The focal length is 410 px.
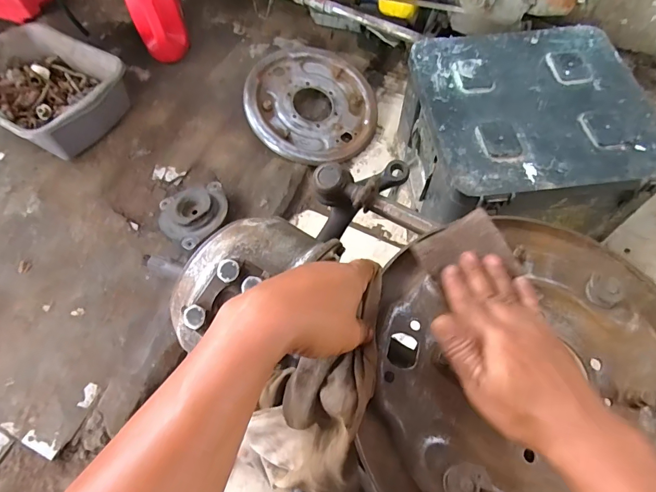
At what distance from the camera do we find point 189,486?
221 millimetres

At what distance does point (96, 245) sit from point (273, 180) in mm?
368

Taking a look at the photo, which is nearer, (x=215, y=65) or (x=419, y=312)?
(x=419, y=312)

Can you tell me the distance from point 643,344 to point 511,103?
46.2 centimetres

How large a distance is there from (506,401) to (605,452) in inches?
2.32

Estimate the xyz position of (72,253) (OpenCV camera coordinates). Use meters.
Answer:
(-0.490, 0.014, 0.792)

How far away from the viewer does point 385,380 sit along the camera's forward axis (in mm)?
335

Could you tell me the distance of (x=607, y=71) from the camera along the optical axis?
2.272ft

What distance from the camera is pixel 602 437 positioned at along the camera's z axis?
0.803ft

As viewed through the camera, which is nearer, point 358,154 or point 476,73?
point 476,73

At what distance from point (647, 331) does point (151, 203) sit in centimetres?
82.7

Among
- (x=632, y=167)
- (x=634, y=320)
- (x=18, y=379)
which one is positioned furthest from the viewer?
(x=18, y=379)

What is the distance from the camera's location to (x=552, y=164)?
24.42 inches

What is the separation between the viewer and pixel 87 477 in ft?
0.717

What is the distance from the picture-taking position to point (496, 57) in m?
0.722

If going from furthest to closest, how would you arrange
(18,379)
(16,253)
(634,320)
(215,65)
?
(215,65)
(16,253)
(18,379)
(634,320)

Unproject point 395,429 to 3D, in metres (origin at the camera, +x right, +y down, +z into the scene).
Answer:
(0.053, 0.144, 0.320)

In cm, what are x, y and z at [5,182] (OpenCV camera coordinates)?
(-66.6, -13.2, 85.7)

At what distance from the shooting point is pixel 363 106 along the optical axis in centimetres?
92.7

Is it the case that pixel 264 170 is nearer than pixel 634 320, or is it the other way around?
pixel 634 320

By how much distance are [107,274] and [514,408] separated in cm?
73.4

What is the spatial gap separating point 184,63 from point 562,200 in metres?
0.902

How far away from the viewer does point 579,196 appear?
64.8 cm
